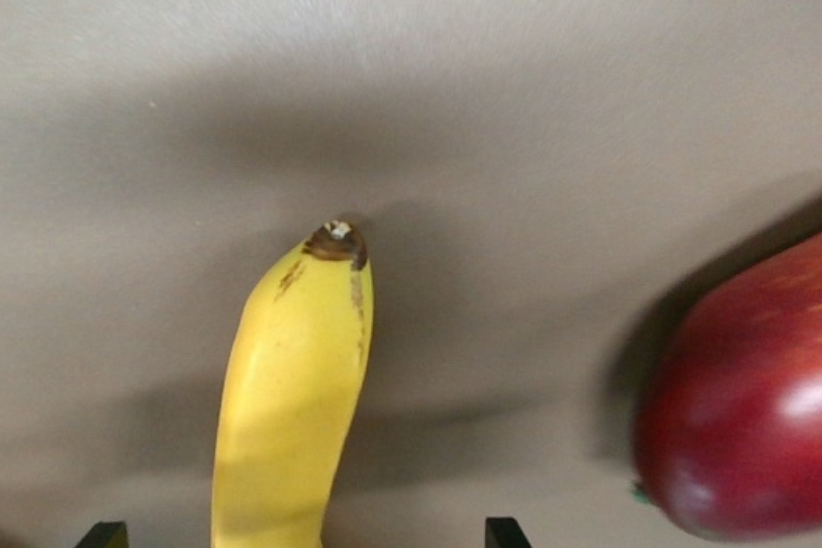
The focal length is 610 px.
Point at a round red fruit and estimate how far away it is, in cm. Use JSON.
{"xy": [758, 414], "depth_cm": 14.1}
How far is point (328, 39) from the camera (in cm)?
15.0
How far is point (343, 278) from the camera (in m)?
0.150
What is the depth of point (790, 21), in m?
0.154
